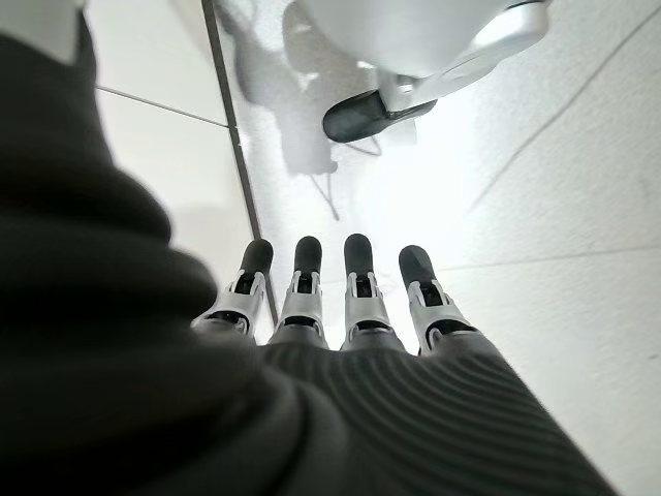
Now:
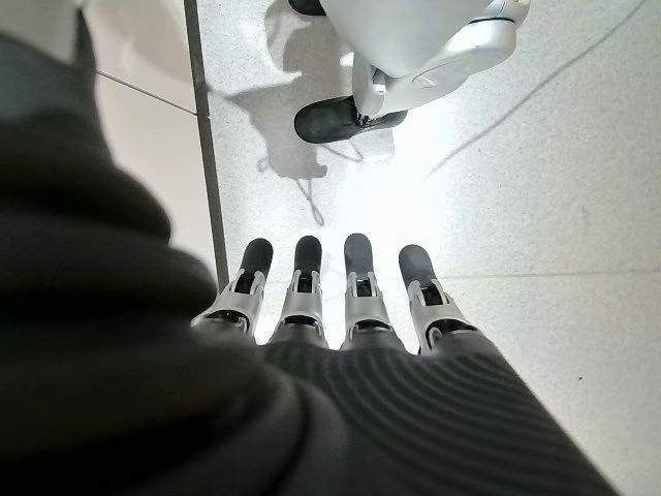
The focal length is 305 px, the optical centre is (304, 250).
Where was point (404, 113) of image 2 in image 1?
[434, 101]
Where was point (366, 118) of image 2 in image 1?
[395, 112]
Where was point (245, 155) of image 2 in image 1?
[275, 161]
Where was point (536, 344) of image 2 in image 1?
[600, 327]
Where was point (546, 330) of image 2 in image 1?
[611, 311]
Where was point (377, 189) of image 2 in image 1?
[413, 180]
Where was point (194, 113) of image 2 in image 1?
[226, 125]
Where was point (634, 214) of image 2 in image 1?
out of view
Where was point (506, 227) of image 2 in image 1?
[558, 206]
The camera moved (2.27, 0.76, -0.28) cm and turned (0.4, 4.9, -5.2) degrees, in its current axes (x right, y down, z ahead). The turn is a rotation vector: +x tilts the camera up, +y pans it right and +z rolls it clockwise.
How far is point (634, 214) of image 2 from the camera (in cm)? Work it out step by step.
In image 1: out of view, so can't triangulate
Estimated depth ≈ 48.5 cm
